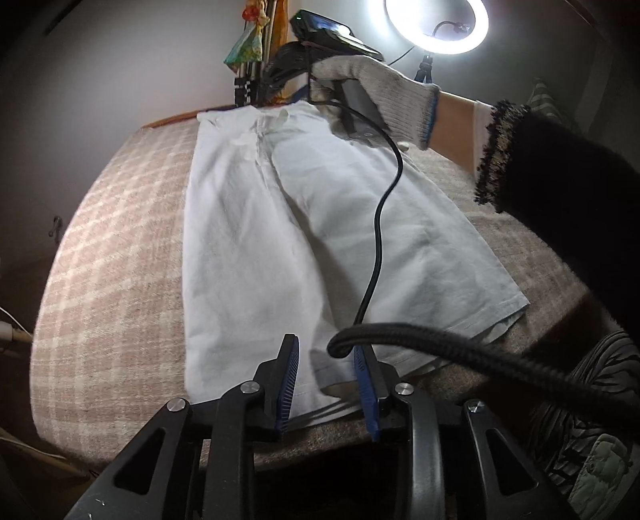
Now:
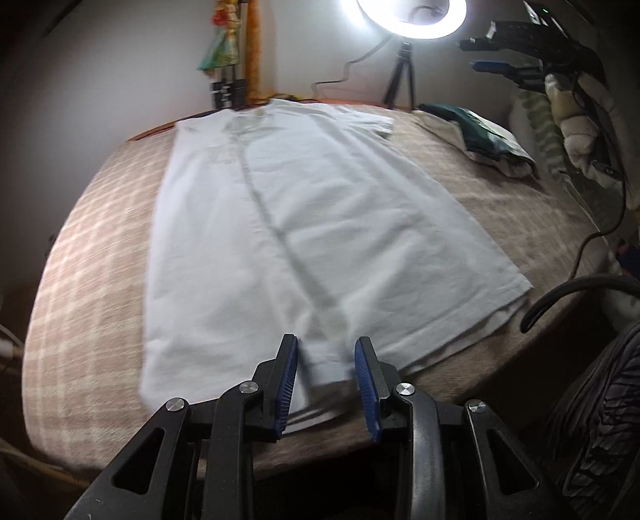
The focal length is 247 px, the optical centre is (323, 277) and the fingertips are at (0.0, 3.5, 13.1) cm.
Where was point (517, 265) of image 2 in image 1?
[517, 283]
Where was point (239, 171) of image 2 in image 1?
[269, 173]
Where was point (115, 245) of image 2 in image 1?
[140, 236]
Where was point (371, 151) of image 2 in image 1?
[392, 165]
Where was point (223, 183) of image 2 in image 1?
[254, 184]
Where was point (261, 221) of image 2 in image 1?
[293, 227]
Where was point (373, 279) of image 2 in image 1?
[398, 289]
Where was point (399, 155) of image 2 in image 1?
[417, 171]
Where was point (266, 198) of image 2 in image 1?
[297, 204]
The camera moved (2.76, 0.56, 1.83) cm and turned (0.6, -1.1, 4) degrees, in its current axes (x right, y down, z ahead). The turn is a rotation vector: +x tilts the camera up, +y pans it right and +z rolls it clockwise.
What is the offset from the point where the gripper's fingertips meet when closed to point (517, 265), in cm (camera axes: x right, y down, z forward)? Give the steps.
Same point in image 1: (517, 283)
Lens distortion: too large to triangulate
Estimated depth ≈ 20.1 cm
Right of the camera ≈ 20.5 cm
Down from the camera ≈ -1.2 cm
Offset = (right, down, depth) − fingertips = (20.5, -1.2, 20.1) − (0.0, 3.5, 13.1) = (20.5, -4.7, 7.0) cm
Would the fingertips close on that exact spot? no
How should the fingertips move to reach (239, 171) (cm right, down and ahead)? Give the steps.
Same point in image 1: (269, 173)
Lens distortion: too large to triangulate
Estimated depth ≈ 24.4 cm
Right of the camera ≈ -9.3 cm
Down from the camera ≈ -11.8 cm
Offset = (right, down, depth) − fingertips = (-9.3, -11.8, 24.4) − (0.0, 3.5, 13.1) = (-9.3, -15.3, 11.3) cm
Would the fingertips close on that exact spot? no
